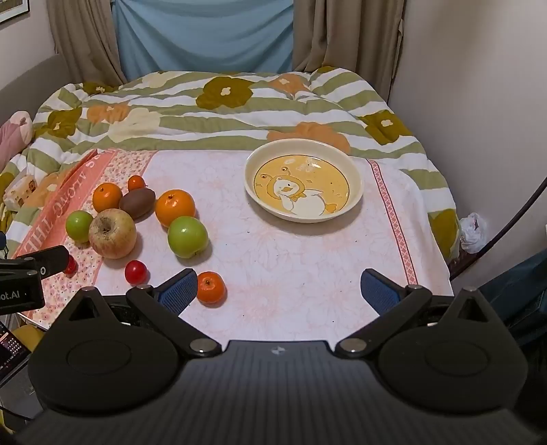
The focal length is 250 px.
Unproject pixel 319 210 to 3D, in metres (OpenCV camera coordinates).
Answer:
(0.066, -0.002, 0.395)

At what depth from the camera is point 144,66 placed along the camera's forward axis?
134.0 cm

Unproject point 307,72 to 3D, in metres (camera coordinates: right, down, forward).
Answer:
(0.172, -0.794, 1.296)

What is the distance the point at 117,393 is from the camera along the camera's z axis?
0.034 m

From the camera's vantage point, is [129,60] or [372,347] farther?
[129,60]

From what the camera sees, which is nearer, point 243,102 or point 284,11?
point 243,102

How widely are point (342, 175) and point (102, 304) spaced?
0.434 metres

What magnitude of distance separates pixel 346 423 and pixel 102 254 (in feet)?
1.172

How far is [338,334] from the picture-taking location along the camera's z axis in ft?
0.898

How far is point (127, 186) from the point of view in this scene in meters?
0.423

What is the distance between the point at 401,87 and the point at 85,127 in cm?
167.0

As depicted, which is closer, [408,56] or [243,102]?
[243,102]

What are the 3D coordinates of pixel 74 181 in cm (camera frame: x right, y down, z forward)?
(-42.2, -6.3, 40.5)

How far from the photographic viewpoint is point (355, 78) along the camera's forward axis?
107.6 centimetres

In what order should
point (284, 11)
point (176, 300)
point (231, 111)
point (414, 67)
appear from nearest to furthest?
point (176, 300) < point (231, 111) < point (414, 67) < point (284, 11)

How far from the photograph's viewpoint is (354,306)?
29.9 centimetres

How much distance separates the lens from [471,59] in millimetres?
647

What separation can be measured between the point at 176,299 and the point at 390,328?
0.090 meters

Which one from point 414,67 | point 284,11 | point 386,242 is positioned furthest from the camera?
point 284,11

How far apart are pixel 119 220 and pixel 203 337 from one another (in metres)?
0.310

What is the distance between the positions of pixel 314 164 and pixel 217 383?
0.453 metres

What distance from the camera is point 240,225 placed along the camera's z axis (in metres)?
0.377

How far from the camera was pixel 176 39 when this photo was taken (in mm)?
1240
